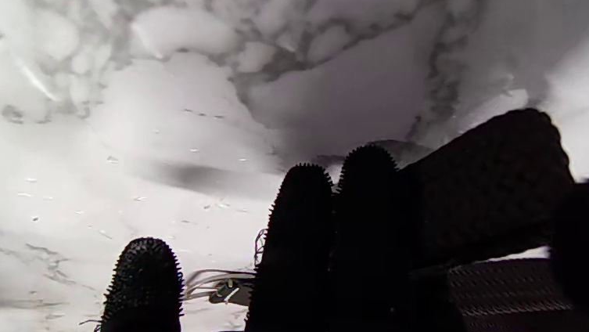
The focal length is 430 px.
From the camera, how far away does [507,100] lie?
12.0 centimetres

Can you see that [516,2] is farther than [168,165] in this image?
No

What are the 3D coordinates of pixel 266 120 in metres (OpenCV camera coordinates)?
(-0.008, -0.013, 0.129)

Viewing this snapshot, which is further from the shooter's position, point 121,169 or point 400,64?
point 121,169

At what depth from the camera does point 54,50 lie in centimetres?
10.5

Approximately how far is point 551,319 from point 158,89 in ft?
1.332

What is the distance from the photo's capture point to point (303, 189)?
0.105 m

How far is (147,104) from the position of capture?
122 millimetres

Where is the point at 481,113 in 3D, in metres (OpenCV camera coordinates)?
(0.057, -0.016, 0.125)

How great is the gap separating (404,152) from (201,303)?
8.99 inches

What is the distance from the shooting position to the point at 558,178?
0.265ft

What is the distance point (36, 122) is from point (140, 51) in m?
0.045

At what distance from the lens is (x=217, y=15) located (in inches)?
3.78

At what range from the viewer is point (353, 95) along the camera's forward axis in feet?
0.388

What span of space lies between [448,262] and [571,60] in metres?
0.063

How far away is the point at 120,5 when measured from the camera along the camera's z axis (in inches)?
3.71

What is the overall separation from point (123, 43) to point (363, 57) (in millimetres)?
55

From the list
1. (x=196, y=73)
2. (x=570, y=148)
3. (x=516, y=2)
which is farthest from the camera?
(x=570, y=148)

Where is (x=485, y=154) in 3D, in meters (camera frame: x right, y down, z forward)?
(0.045, -0.003, 0.096)

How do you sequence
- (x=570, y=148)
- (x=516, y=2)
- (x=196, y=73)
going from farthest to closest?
(x=570, y=148) → (x=196, y=73) → (x=516, y=2)

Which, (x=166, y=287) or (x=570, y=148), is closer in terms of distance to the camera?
(x=166, y=287)

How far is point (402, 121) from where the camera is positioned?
0.425 feet

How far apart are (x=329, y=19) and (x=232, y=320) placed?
1.110ft
